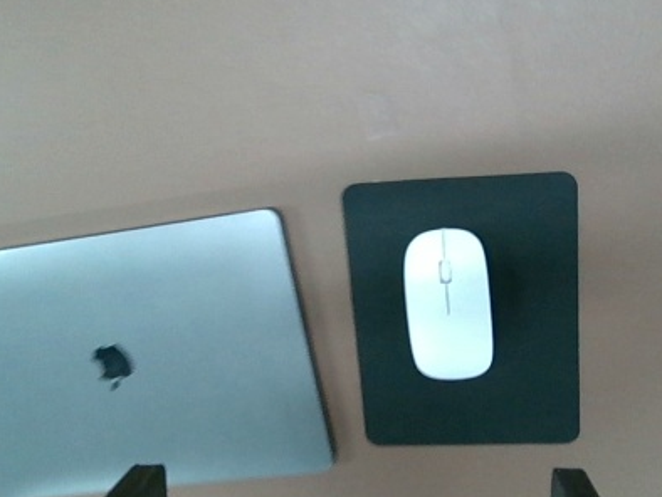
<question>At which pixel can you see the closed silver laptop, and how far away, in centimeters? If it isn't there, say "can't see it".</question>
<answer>column 130, row 348, 52 cm</answer>
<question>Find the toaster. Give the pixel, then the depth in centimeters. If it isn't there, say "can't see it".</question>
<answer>can't see it</answer>
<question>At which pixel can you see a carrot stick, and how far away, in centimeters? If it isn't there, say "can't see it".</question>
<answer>can't see it</answer>
